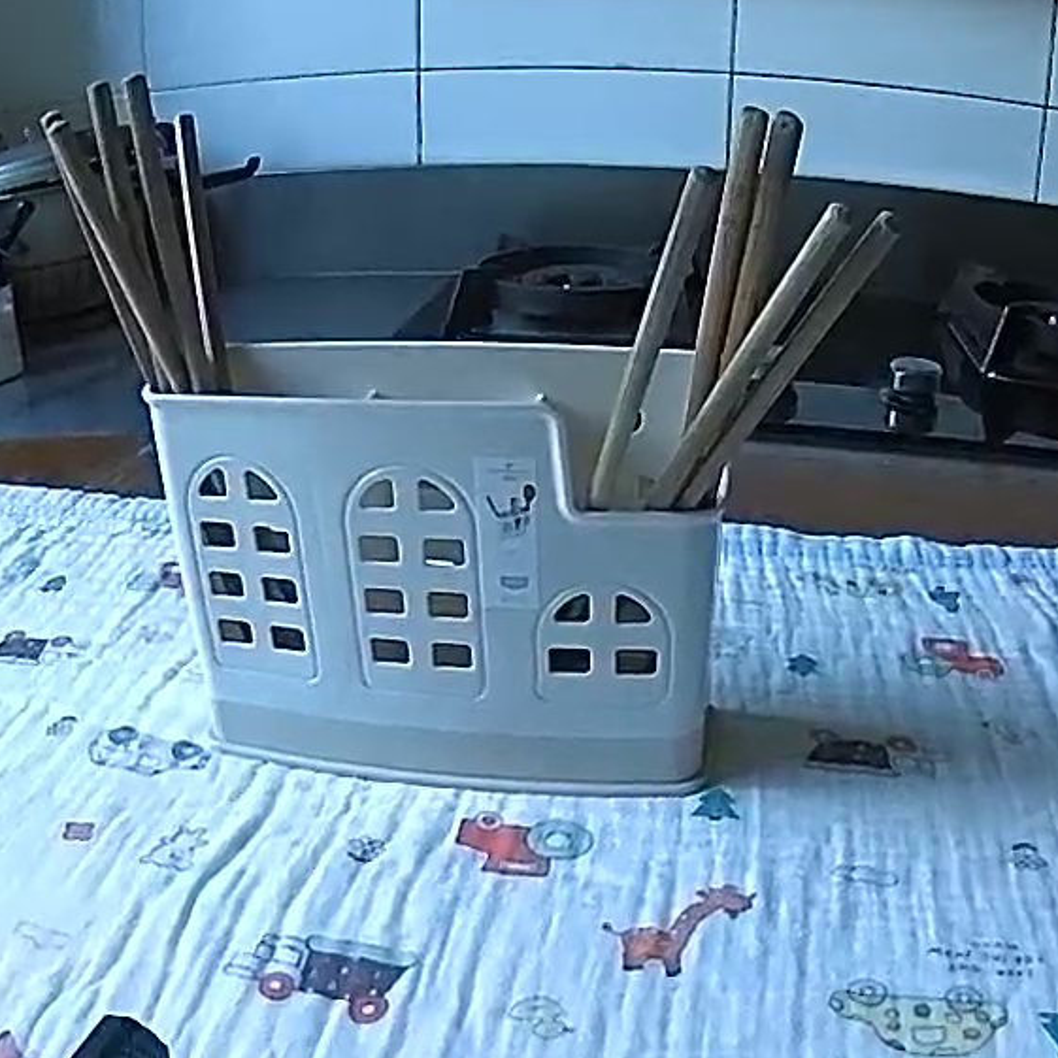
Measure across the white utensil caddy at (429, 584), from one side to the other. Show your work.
Physical span ≈ 15.6 cm
Opposite edges: (423, 778), (437, 341)
Span in the image = √((437 − 423)² + (778 − 341)²) = 437 px
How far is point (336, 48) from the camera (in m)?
1.072
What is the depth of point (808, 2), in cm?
100.6
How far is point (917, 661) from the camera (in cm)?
49.2
